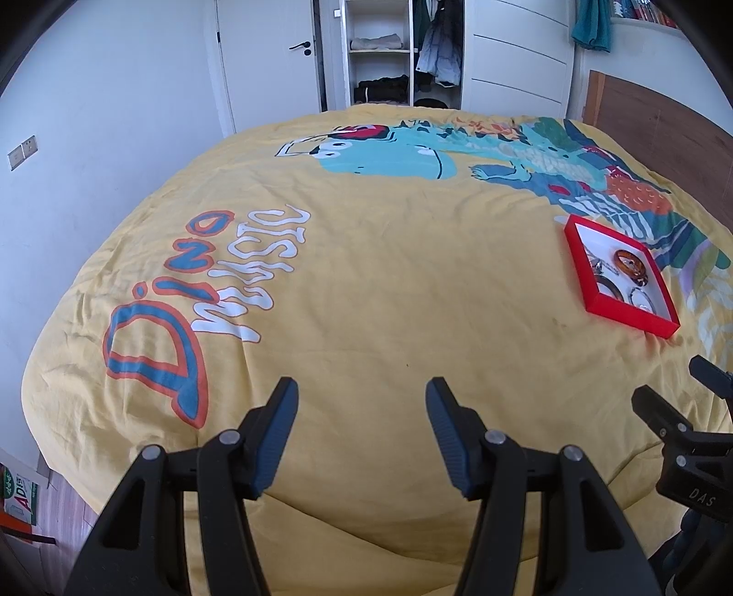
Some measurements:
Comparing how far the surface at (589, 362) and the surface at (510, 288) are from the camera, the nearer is the surface at (589, 362).
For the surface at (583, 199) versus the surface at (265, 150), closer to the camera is the surface at (583, 199).
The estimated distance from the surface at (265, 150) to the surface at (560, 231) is 804 millimeters.
